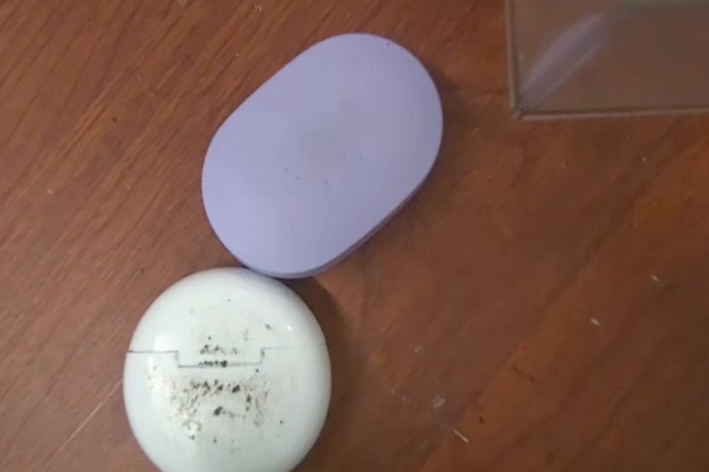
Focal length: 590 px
1. Estimate how far from the lens the round lavender case seen at (323, 151) is. Give it in mm.
I'd say 131mm.
2. What's the minimum gripper opening that fits around the round lavender case seen at (323, 151)? Give it in mm.
Probably around 40mm.
3. How long is the round lavender case seen at (323, 151)? Give it in mm.
Roughly 58mm.
